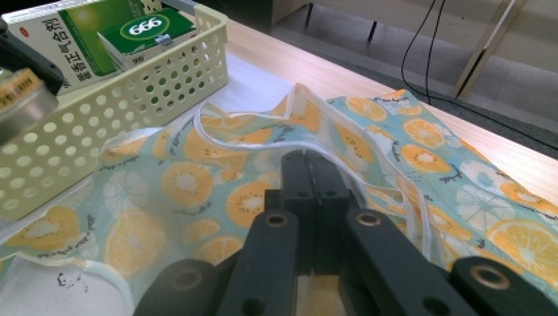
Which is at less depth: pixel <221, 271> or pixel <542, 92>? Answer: pixel <221, 271>
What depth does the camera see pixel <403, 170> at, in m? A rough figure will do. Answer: ~0.27 meters
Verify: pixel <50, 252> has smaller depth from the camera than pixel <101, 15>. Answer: yes
